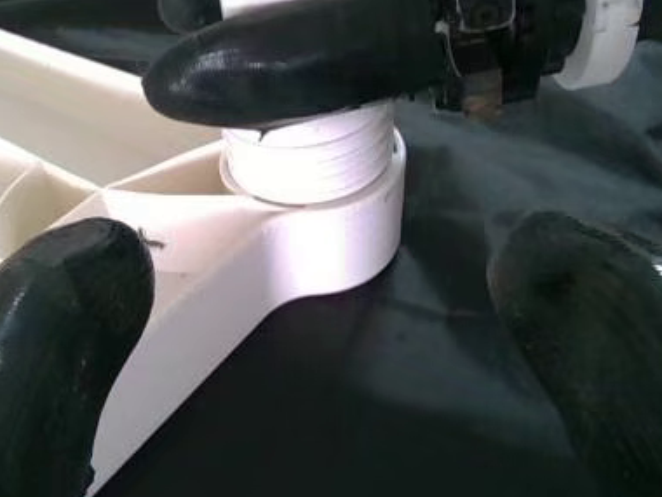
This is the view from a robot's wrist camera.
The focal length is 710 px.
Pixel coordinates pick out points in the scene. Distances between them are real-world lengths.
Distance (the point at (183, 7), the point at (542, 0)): 100 millimetres
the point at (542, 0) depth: 157 millimetres
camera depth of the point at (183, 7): 200 millimetres
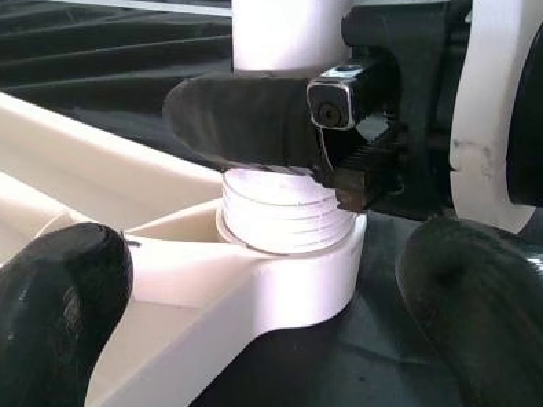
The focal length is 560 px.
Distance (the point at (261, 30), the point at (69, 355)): 121 millimetres
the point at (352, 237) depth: 215 millimetres
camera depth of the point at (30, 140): 324 millimetres
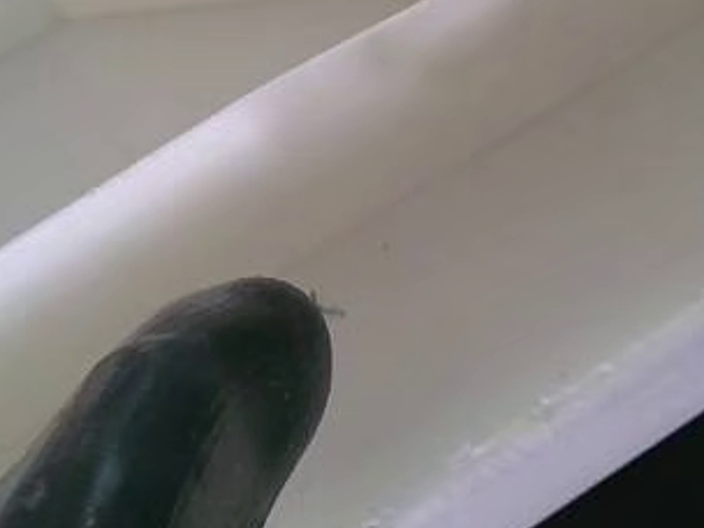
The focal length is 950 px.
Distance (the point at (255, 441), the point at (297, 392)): 11 millimetres
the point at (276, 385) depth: 86 millimetres
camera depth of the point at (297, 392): 91 millimetres
